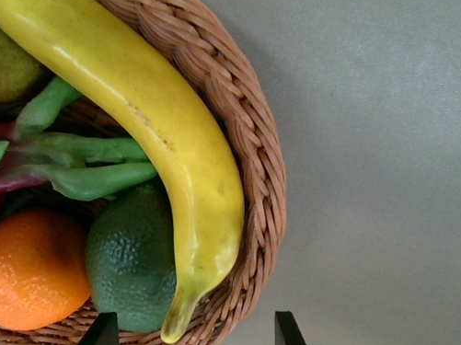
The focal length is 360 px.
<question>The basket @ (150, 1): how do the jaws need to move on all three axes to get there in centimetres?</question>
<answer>1.8 cm to the left, 14.1 cm up and 0.1 cm back</answer>
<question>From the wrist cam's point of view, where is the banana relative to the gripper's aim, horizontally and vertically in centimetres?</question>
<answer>5.6 cm to the left and 13.2 cm up</answer>
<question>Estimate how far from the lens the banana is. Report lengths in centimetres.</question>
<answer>15.2 cm</answer>
